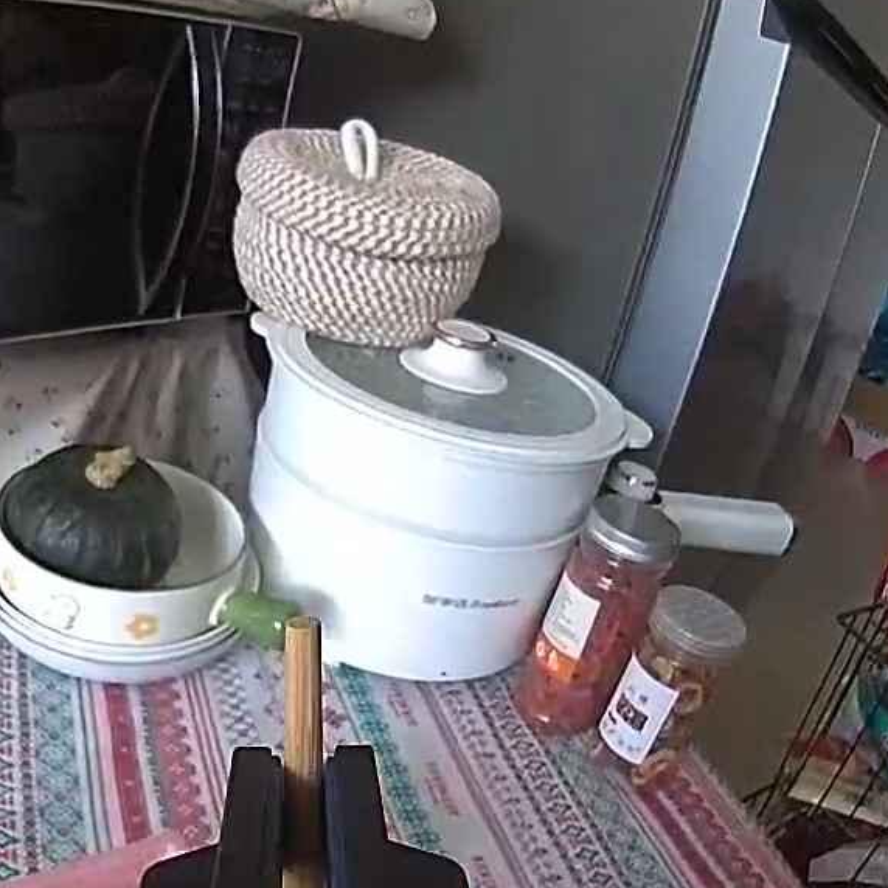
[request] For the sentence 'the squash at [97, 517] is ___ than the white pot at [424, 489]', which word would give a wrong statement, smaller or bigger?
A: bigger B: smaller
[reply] A
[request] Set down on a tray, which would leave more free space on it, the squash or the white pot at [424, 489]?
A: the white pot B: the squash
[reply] B
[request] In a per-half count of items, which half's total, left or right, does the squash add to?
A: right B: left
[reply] B
